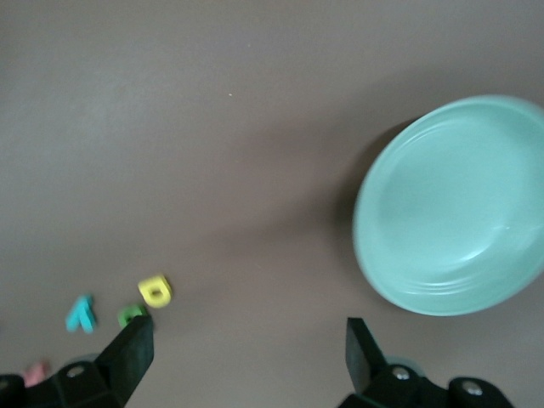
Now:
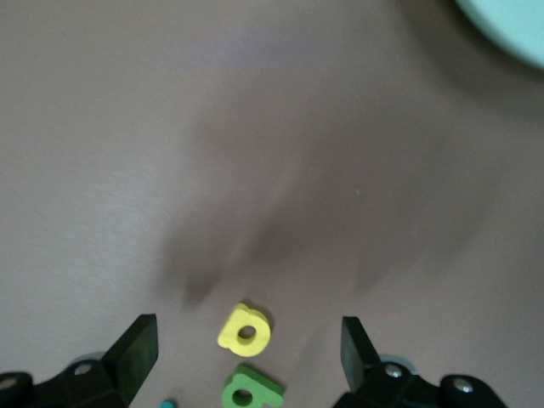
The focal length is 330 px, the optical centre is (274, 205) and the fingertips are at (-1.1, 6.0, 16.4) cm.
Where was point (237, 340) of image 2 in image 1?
[150, 295]
